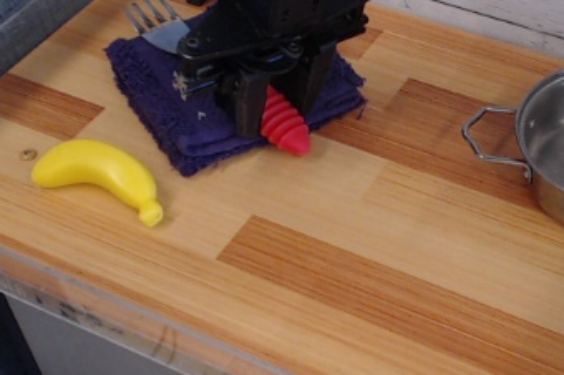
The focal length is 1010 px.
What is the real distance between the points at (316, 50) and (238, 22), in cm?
4.2
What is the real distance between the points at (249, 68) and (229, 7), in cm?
2.8
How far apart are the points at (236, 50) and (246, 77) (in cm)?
1.5
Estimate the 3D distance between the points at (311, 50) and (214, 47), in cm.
5.6
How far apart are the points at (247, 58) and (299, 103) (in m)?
0.06
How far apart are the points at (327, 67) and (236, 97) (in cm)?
5.0
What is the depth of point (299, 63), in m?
0.49
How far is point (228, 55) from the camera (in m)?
0.44
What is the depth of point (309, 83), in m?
0.48
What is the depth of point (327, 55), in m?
0.47
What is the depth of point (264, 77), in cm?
45.0
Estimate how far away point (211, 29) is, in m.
0.43
